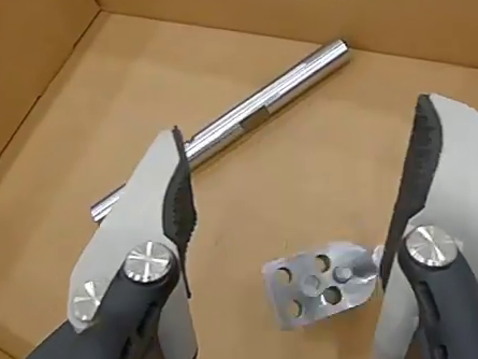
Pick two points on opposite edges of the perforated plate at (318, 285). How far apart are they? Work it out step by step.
True size ≈ 2.4 cm
Edge pixels: (316, 251), (334, 314)
Size in pixels = √((334 - 316)² + (314 - 251)²) = 66 px
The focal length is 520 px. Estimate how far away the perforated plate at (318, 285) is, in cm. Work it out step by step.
Distance from the camera = focal length × true size / size in pixels = 520 × 2.4 / 66 = 18.9 cm
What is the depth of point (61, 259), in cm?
26.4
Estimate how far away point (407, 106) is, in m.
0.26
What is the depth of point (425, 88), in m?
0.26
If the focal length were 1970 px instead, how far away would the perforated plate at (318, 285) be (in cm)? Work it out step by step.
Distance from the camera = focal length × true size / size in pixels = 1970 × 2.4 / 66 = 71.6 cm
